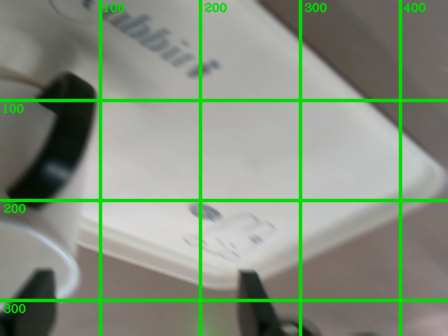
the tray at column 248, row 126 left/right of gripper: Right
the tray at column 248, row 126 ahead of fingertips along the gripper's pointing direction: 2.9 inches
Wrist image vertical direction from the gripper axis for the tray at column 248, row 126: Up
